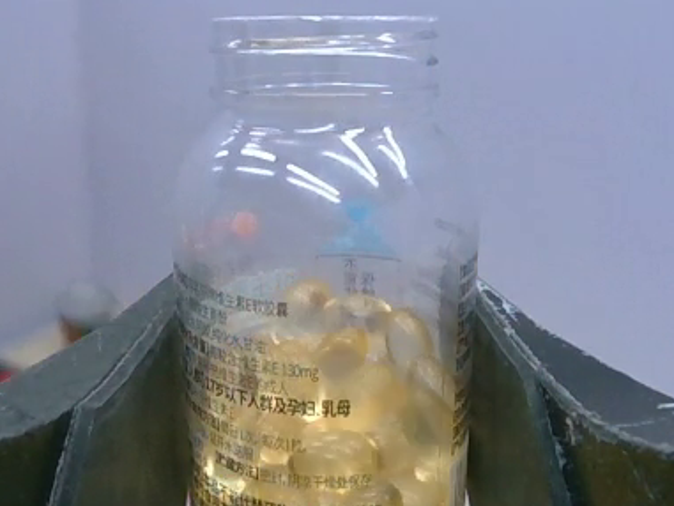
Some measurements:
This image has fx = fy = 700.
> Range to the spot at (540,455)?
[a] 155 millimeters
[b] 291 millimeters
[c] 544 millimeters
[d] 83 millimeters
[d]
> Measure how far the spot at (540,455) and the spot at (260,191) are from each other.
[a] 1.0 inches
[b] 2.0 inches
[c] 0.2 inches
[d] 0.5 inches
[b]
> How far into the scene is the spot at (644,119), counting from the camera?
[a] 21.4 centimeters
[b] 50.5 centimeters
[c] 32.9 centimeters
[b]
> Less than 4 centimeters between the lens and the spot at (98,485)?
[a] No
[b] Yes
[a]
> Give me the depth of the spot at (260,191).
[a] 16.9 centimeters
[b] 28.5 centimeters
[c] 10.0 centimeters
[c]
